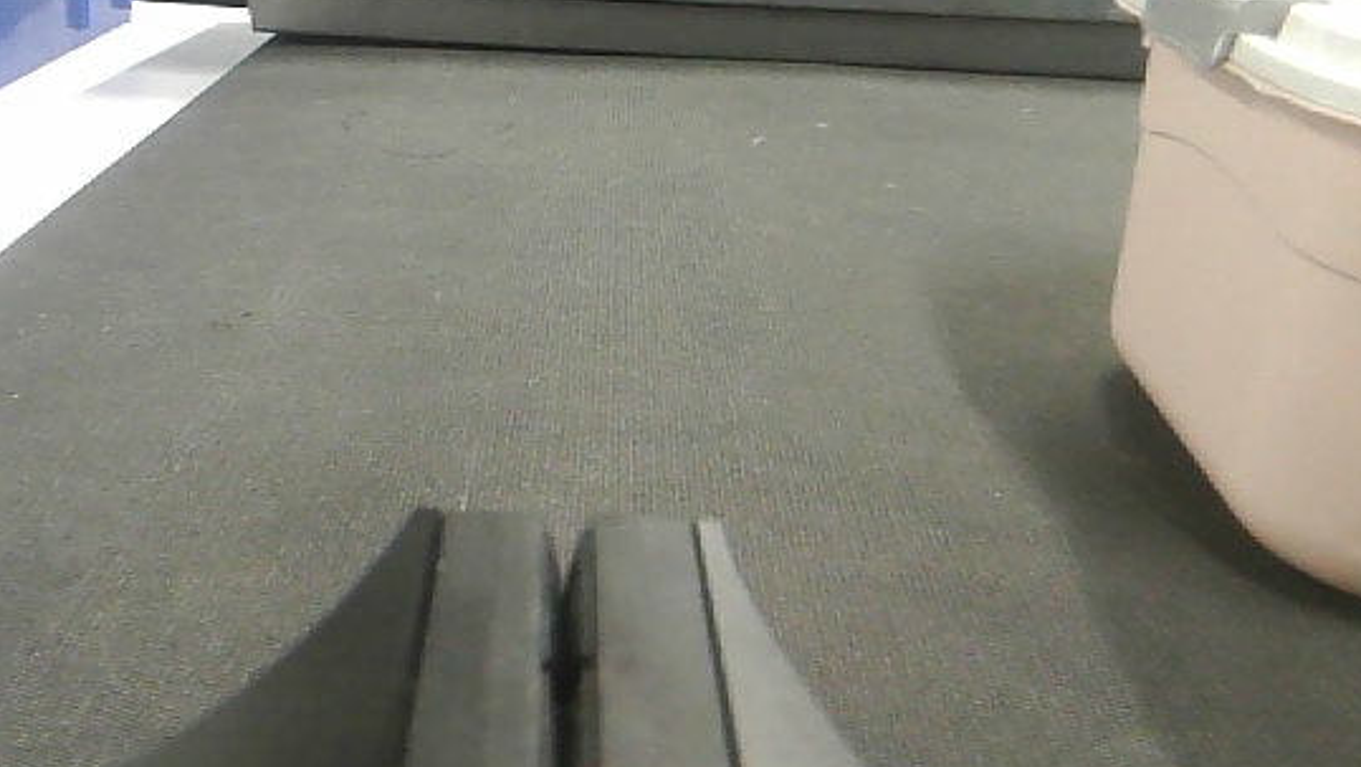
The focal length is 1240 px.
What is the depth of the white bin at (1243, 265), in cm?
35.8
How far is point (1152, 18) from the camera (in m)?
0.393
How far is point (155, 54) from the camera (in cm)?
100.3
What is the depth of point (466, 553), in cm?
10.0
